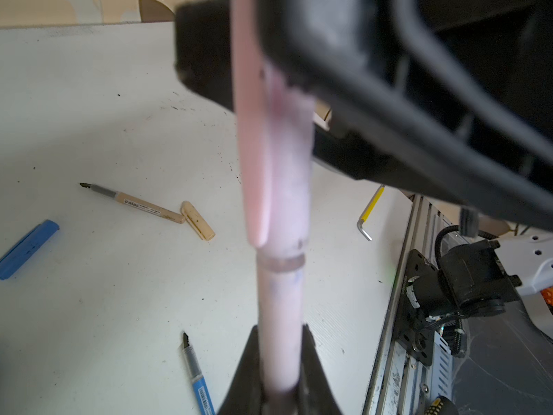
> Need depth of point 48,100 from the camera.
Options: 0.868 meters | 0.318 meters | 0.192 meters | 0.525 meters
0.318 meters
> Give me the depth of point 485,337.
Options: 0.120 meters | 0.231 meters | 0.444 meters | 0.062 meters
0.444 meters
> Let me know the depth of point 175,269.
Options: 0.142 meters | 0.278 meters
0.278 meters
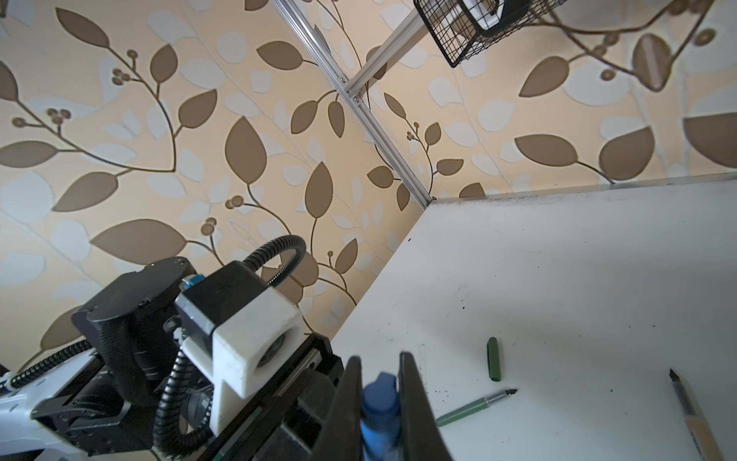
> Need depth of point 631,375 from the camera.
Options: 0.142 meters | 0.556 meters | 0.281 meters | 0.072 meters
0.281 meters
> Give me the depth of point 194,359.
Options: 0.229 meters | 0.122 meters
0.122 meters
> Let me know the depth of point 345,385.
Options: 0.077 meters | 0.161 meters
0.077 meters
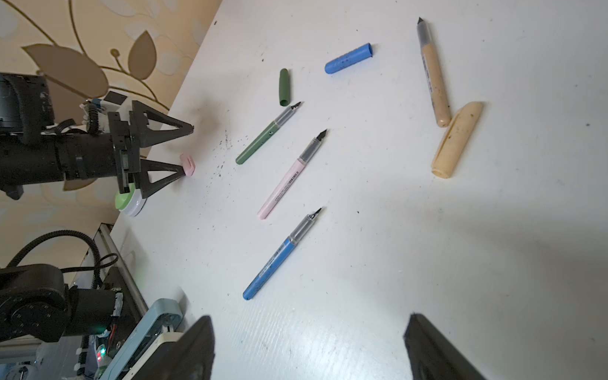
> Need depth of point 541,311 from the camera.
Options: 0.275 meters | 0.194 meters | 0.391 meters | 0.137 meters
0.137 meters
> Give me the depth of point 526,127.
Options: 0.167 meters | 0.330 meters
0.167 meters
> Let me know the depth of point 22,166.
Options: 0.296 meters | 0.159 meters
0.296 meters
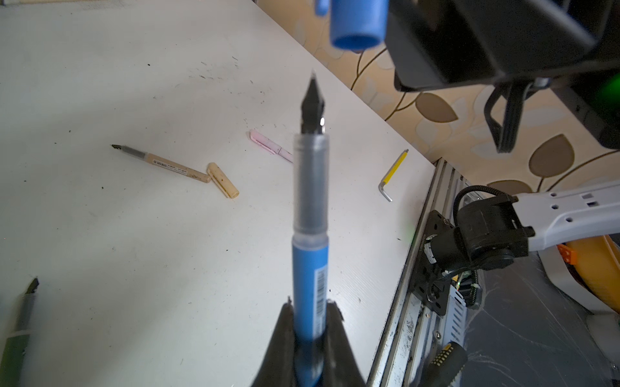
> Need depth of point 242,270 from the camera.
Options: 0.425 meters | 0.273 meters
0.273 meters
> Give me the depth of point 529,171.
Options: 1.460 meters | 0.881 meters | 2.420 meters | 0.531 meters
0.531 meters
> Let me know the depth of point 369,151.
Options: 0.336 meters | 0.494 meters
0.494 meters
